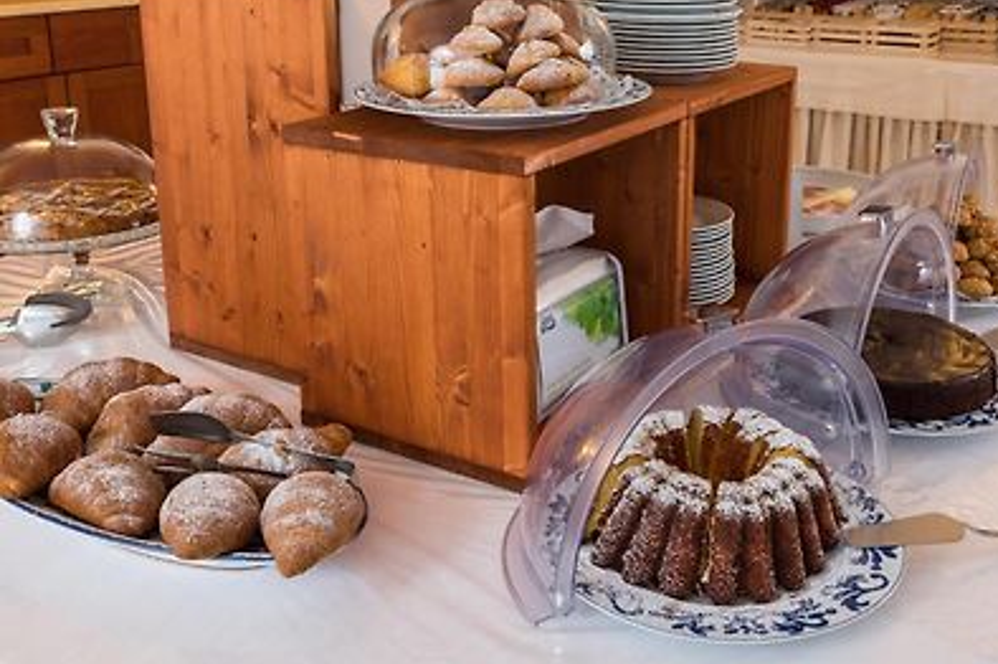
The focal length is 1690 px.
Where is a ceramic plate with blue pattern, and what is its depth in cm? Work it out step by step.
Pixel: (773, 619)
Opposite edges: (586, 601), (900, 574)
Size in the image = sqrt((900 - 586)^2 + (601 - 574)^2) = 315 px
True size ≈ 28.4 cm
Depth = focal length * true size / size in the image = 1690 * 28.4 / 315 = 152.4 cm
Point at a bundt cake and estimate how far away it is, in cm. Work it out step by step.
Pixel: (715, 508)
Opposite edges: (593, 508), (839, 508)
Size in the image = 839 - 593 = 246 px
True size ≈ 22.9 cm
Depth = focal length * true size / size in the image = 1690 * 22.9 / 246 = 157.3 cm
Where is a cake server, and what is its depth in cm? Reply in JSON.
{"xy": [943, 533], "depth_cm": 160.5}
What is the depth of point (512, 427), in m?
1.769
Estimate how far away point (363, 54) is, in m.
1.994
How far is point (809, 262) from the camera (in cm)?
204.8
